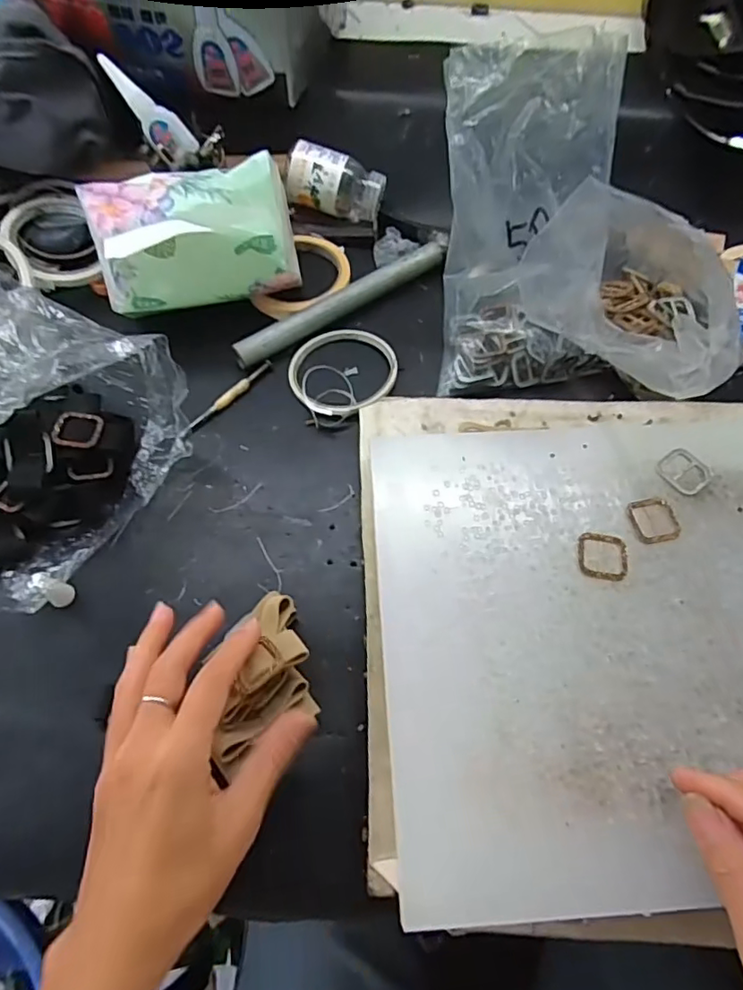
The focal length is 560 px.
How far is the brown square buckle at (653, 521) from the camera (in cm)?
33.4
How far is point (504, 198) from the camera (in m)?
0.371
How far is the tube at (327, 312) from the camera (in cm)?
46.6
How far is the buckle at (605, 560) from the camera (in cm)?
32.2
